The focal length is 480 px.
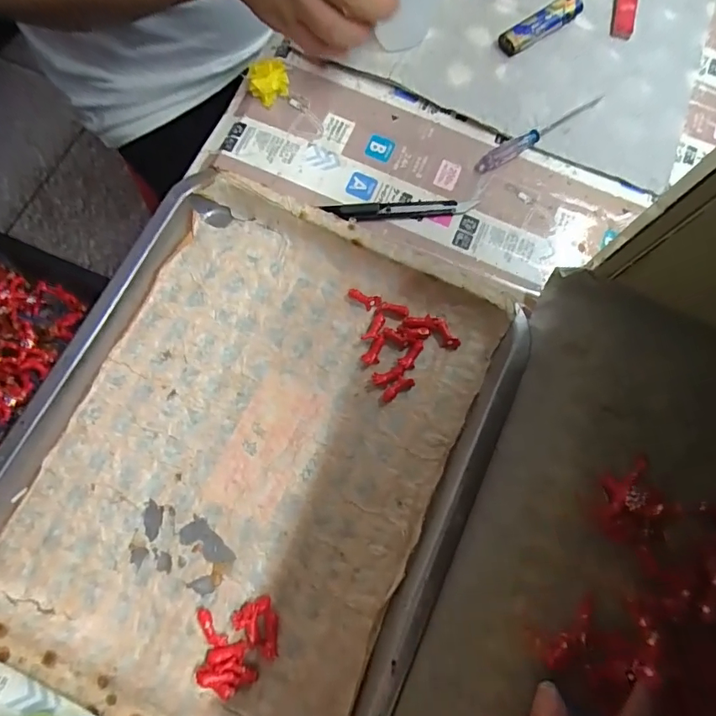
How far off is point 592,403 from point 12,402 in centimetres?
53.4

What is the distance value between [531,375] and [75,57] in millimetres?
589

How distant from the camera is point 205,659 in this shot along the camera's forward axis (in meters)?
0.271

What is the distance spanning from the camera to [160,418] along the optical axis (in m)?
0.305

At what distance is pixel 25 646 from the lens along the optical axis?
0.251m

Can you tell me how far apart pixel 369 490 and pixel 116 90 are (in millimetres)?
540

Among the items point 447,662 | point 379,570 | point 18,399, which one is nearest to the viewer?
point 447,662

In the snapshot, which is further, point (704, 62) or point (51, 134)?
point (51, 134)

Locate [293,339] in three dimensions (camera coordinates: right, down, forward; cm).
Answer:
(-4.3, -1.3, 32.3)

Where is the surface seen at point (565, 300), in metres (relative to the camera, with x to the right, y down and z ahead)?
(0.140, -0.039, 0.320)

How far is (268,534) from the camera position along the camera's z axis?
0.291 meters

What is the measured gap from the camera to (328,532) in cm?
29.1

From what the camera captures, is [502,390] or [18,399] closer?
[502,390]

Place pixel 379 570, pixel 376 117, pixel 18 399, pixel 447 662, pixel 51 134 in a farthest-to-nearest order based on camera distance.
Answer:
1. pixel 51 134
2. pixel 18 399
3. pixel 376 117
4. pixel 379 570
5. pixel 447 662

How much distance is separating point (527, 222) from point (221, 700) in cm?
36.6

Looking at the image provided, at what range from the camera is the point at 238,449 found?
0.996 feet

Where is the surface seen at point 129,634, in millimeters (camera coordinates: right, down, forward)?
(-130, 157, 271)

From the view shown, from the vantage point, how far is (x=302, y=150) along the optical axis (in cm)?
36.4

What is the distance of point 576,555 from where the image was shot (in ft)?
0.924

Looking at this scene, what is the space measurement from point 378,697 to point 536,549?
120 millimetres

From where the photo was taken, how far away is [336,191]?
354 millimetres

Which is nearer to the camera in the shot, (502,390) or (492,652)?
(492,652)

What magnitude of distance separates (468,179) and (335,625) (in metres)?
0.322
